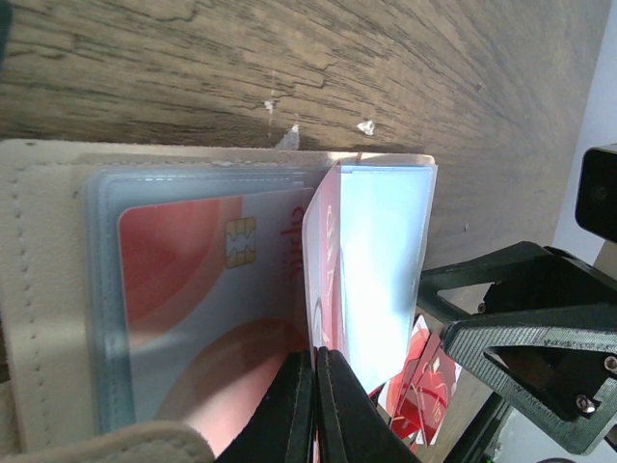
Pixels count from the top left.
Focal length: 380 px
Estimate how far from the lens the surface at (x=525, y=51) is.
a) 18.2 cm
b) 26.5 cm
b

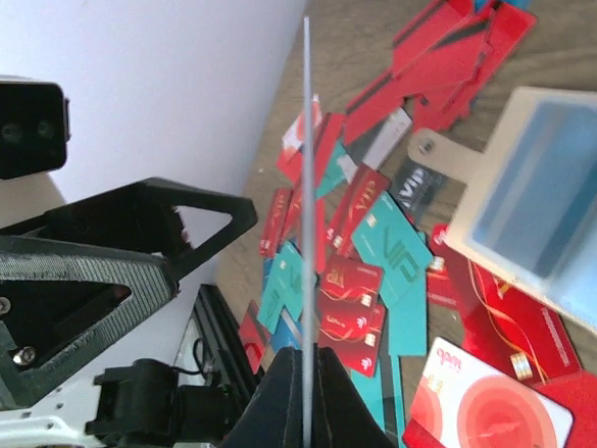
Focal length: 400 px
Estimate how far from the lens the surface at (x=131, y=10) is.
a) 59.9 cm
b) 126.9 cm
a

